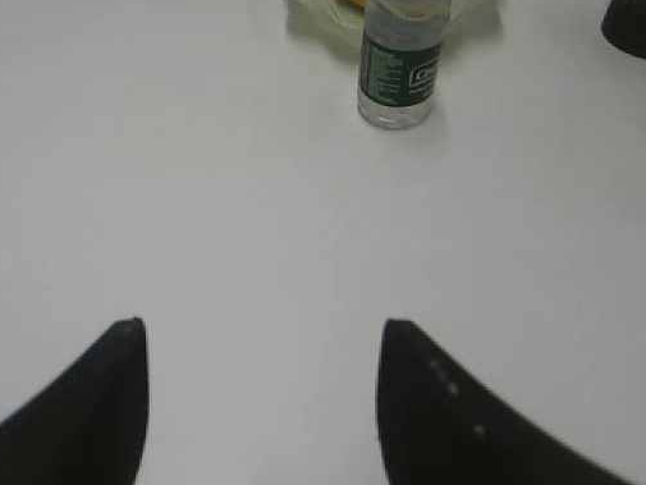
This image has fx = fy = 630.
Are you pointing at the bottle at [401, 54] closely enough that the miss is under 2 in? No
